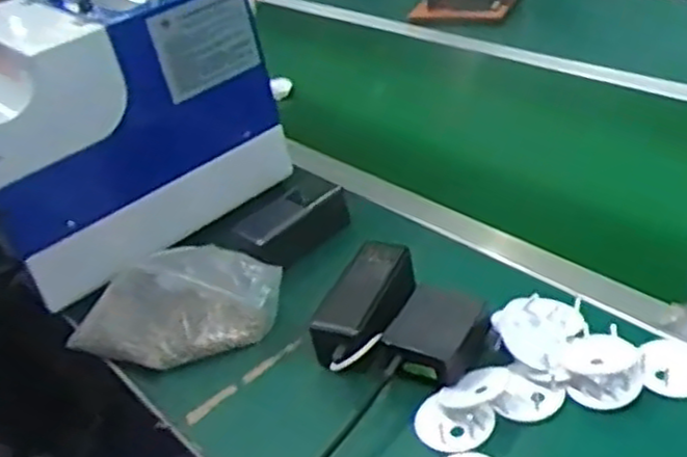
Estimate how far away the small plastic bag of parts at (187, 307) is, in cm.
71.4
